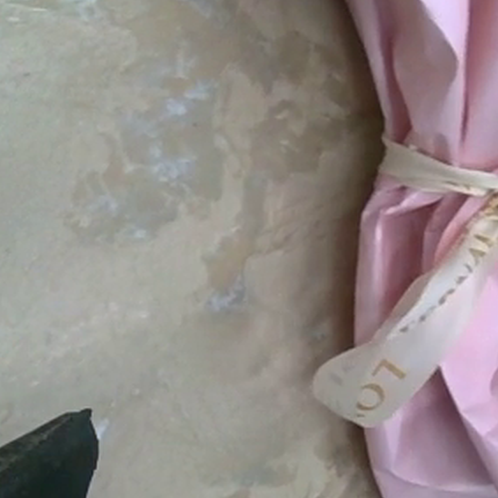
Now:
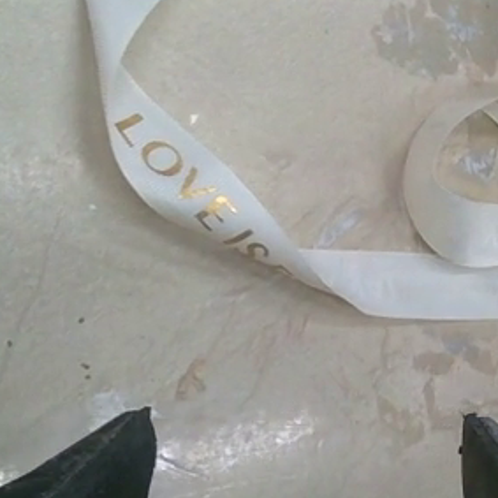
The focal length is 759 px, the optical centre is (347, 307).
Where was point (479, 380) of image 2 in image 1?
[280, 494]
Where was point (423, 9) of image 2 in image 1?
[119, 166]
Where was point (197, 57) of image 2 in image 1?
out of view
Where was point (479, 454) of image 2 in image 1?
on the gripper
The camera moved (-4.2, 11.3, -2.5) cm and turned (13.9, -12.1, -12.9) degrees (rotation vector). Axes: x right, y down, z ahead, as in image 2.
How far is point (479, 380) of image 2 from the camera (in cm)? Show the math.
In image 1: (280, 494)
Lens distortion: small
Without the rotation = (280, 494) rotated by (-13.9, 12.1, 12.9) degrees = (375, 701)
Disparity in y = 701 − 380 = 321 px
Pixels from centre = 701 − 307 = 394 px
Depth = (focal length × move down − pixels from centre × move ahead) / disparity = (759 × 11.3 − 394 × (-2.5)) / 321 = (8576.7 − (-985)) / 321 = 9561.7 / 321 = 29.8 cm
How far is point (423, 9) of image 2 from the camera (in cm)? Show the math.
In image 1: (119, 166)
Lens distortion: small
Without the rotation = (119, 166) rotated by (-13.9, 12.1, 12.9) degrees = (303, 326)
Disparity in y = 326 − 9 = 317 px
Pixels from centre = 326 − 307 = 19 px
Depth = (focal length × move down − pixels from centre × move ahead) / disparity = (759 × 11.3 − 19 × (-2.5)) / 317 = (8576.7 − (-47.5)) / 317 = 8624.2 / 317 = 27.2 cm
